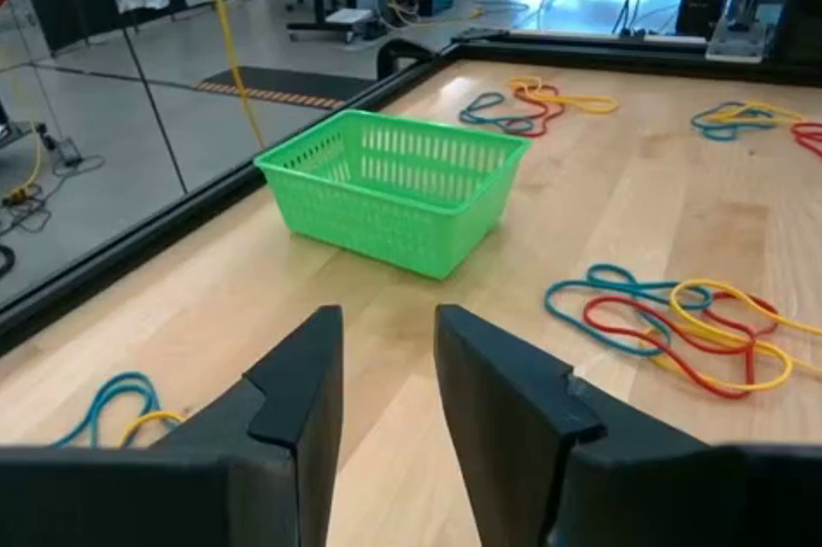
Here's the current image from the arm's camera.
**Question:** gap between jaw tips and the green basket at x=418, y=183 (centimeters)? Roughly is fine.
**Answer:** Roughly 33 cm

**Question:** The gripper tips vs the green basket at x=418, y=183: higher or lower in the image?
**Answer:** Lower

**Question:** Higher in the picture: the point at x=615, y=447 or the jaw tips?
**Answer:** The jaw tips

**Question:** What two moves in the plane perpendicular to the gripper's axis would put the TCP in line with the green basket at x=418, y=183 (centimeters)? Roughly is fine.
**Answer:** Right by 5 cm, down by 5 cm

